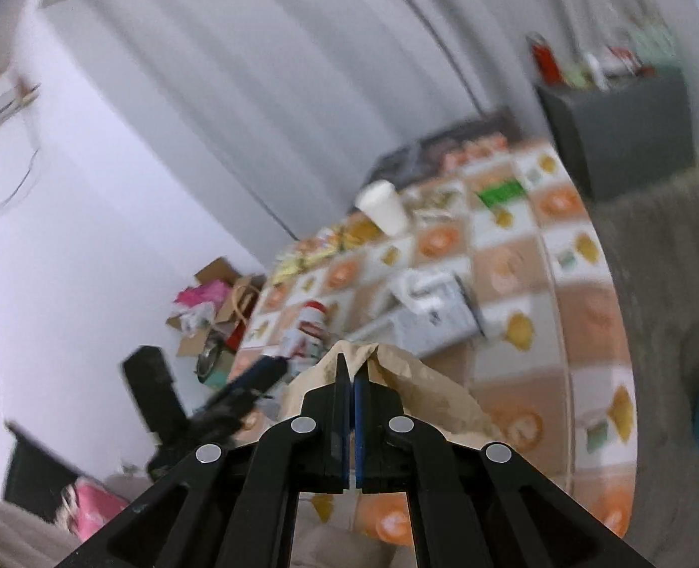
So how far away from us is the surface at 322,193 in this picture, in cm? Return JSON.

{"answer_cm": 152.3}

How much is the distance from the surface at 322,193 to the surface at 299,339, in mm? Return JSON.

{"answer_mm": 1216}

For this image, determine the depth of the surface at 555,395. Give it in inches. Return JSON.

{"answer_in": 8.8}

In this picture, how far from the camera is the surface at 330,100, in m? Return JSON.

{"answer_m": 1.136}

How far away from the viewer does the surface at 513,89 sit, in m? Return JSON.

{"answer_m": 0.824}

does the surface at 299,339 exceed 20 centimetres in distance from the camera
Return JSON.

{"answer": true}

